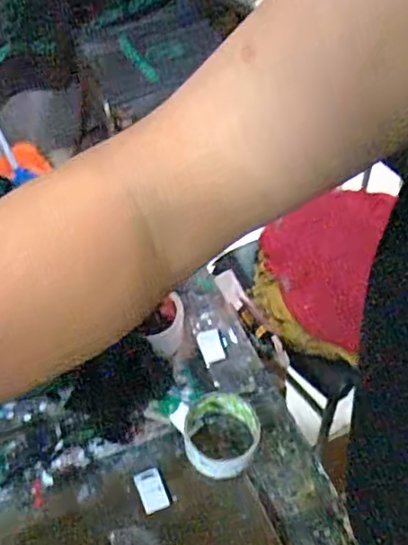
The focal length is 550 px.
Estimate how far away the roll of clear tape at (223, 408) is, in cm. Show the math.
Endpoints: (221, 391), (221, 480)
Real size ~ 10.1 cm
Apparent size = 480 - 391 = 89 px
Distance = focal length * real size / apparent size = 550 * 10.1 / 89 = 62.4 cm
